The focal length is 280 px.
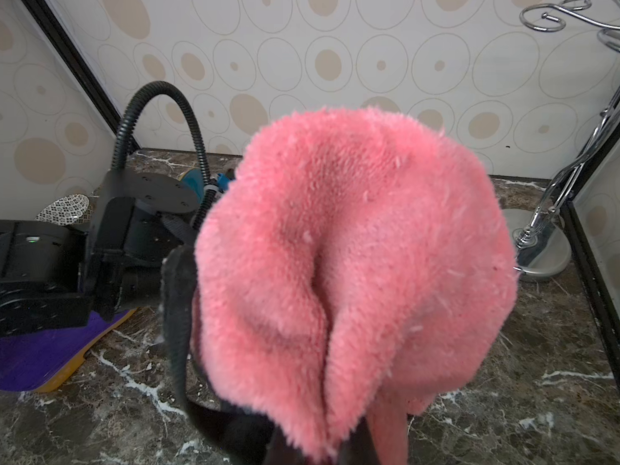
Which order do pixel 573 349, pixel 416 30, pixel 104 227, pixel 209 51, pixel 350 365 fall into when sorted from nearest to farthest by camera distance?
pixel 350 365 < pixel 104 227 < pixel 573 349 < pixel 416 30 < pixel 209 51

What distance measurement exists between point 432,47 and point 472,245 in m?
0.577

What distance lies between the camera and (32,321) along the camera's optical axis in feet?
0.706

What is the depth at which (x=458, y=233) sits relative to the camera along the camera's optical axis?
72mm

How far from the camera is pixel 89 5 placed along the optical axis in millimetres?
644

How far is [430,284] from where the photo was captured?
0.071 m

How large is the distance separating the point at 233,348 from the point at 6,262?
24.2 centimetres

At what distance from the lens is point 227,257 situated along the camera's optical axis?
0.072 metres

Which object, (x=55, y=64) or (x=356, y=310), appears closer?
(x=356, y=310)

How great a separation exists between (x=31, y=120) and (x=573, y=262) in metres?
1.180

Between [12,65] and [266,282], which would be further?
[12,65]

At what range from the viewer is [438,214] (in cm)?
7.1

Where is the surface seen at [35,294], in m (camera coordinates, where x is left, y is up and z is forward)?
(0.199, -0.042, 0.211)

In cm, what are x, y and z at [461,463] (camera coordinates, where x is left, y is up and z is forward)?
(-18.4, -26.1, 33.0)

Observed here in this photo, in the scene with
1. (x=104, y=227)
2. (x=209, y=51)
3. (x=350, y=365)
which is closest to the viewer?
(x=350, y=365)

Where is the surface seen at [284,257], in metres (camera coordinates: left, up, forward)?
(0.006, -0.006, 0.071)

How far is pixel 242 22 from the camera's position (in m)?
0.579

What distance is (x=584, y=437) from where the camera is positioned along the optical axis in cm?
32.7

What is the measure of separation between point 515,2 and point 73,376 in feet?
2.984

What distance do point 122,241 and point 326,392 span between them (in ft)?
0.717

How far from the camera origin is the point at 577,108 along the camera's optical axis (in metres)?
0.507

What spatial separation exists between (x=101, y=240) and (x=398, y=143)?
23.0 centimetres

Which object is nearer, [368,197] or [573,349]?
[368,197]
